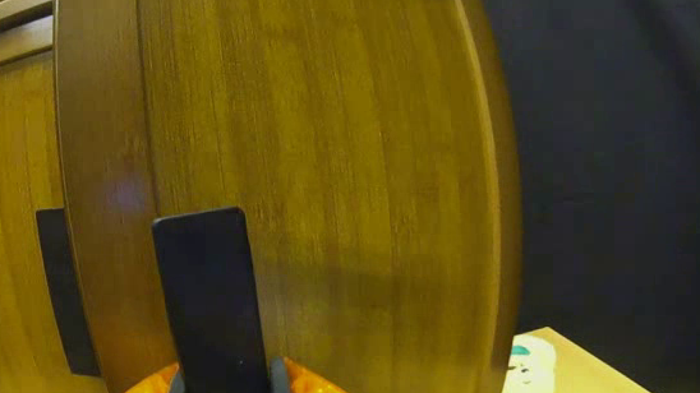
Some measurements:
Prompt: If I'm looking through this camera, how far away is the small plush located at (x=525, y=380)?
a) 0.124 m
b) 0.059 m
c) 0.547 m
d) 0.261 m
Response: c)

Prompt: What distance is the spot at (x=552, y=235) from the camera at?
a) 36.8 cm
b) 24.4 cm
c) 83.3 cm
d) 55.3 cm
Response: c)

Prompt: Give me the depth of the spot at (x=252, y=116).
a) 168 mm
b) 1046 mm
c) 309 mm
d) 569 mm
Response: a)

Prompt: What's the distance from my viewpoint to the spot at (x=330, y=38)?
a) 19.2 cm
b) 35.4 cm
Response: a)

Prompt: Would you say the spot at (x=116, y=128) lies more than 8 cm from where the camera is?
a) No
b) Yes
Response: b)

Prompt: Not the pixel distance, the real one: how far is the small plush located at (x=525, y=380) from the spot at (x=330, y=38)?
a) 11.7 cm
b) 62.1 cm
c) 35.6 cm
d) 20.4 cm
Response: b)

